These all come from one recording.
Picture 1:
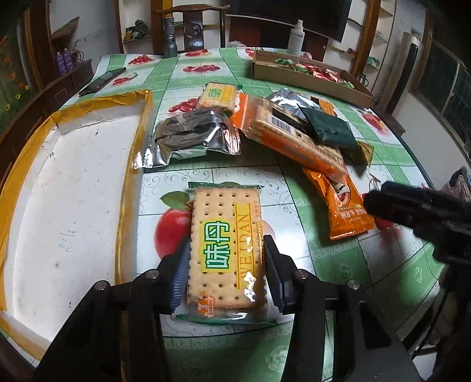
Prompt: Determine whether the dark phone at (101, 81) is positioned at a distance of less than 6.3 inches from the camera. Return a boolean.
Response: False

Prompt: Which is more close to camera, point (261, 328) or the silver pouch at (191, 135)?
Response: Point (261, 328)

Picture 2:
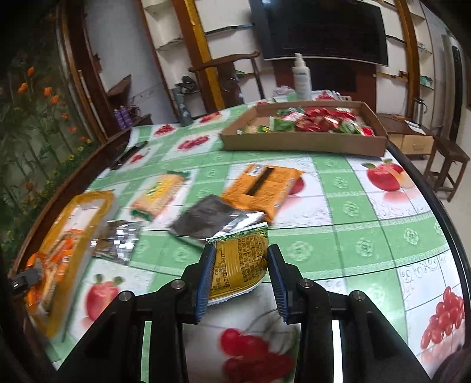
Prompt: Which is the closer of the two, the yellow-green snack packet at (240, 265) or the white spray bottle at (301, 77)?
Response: The yellow-green snack packet

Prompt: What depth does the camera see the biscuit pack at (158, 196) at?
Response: About 10.0 inches

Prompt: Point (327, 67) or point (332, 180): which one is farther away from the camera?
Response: Point (327, 67)

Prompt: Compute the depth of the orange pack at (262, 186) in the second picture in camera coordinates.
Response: About 8.6 inches

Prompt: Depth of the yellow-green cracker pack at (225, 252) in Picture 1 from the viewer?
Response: About 4.2 inches

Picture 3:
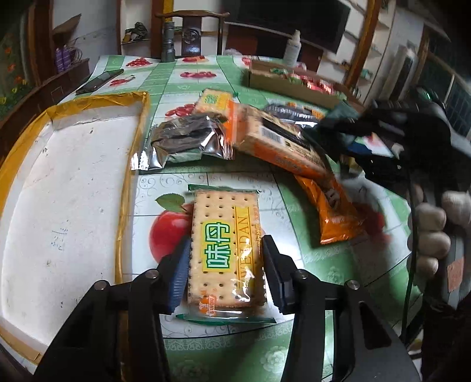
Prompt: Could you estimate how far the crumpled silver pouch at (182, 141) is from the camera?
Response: About 6.4 inches

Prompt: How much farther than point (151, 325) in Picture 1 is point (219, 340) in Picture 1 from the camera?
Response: About 1.7 inches

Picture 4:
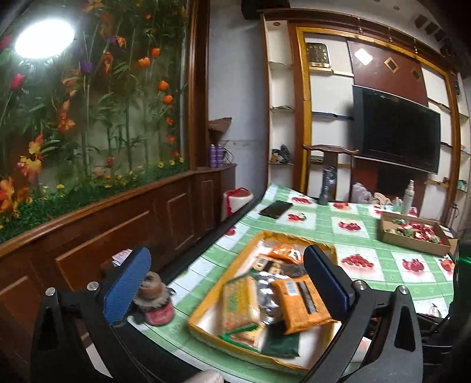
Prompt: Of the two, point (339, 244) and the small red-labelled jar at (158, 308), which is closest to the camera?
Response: The small red-labelled jar at (158, 308)

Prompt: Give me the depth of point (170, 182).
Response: About 49.5 inches

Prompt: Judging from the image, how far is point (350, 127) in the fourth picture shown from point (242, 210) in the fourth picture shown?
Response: About 61.4 inches

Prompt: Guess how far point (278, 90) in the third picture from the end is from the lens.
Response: About 48.7 inches

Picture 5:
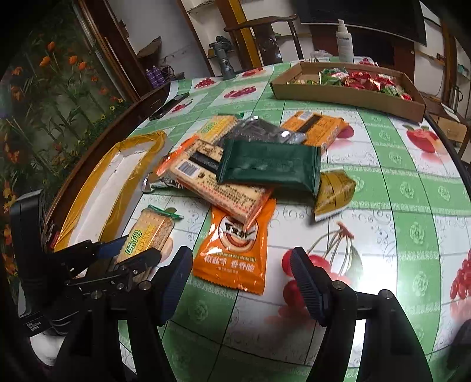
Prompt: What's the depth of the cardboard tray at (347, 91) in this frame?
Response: About 8.8 inches

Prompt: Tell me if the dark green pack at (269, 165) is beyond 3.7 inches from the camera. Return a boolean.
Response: True

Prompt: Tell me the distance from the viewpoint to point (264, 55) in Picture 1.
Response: About 16.5 inches

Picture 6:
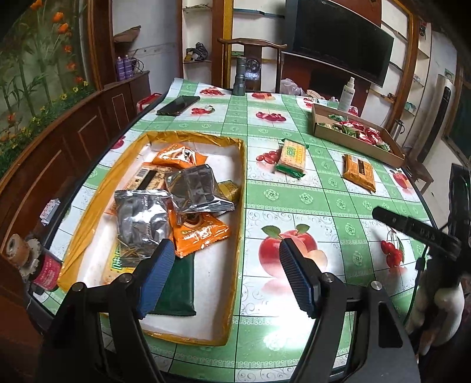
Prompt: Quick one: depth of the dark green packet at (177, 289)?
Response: About 6.4 inches

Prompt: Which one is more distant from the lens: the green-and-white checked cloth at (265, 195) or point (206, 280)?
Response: The green-and-white checked cloth at (265, 195)

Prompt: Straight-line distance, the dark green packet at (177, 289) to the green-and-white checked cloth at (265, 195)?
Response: About 7.1 inches

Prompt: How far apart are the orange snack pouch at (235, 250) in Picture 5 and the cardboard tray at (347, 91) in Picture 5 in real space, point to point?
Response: About 12.0 inches

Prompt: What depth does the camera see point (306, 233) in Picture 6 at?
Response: About 8.8 inches

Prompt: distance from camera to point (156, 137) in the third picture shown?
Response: About 6.6 inches

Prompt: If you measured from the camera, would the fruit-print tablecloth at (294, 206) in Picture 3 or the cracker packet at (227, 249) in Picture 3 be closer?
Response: The cracker packet

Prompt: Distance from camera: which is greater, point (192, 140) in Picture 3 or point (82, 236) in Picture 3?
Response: Point (192, 140) in Picture 3

